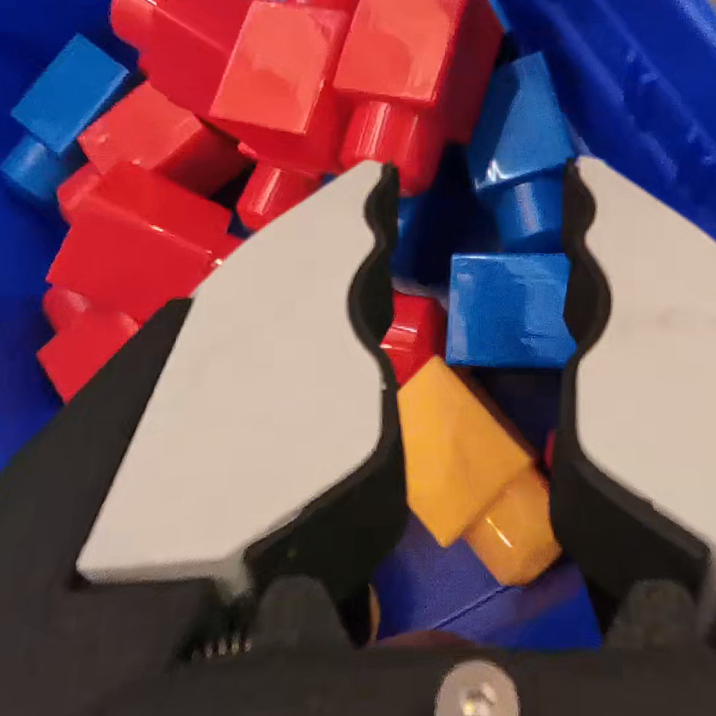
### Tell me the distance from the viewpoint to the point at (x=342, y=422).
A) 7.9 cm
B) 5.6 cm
A

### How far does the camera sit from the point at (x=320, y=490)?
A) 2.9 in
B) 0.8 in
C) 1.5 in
A

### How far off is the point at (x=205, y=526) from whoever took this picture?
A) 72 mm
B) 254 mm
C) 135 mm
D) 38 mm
A

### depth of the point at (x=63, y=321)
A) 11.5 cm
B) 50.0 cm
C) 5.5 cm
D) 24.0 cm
D

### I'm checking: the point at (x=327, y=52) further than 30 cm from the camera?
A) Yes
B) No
B

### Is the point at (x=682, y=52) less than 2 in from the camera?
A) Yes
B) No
B

